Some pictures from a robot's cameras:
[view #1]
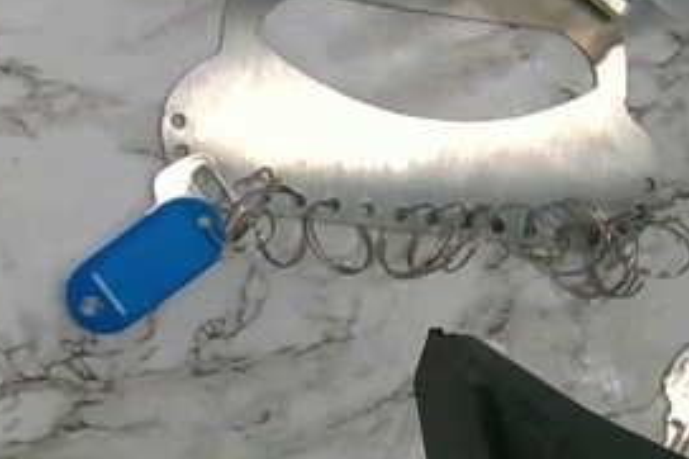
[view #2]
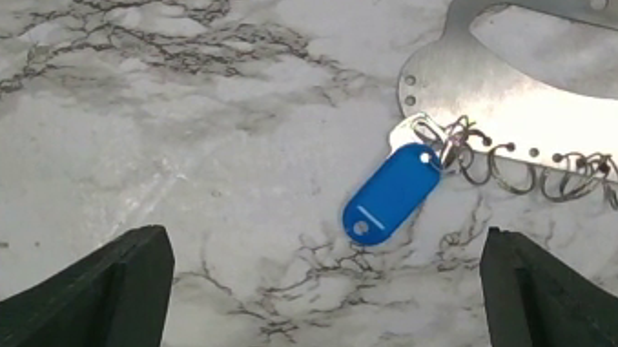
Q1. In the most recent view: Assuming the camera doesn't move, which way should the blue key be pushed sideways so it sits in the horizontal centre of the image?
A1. left

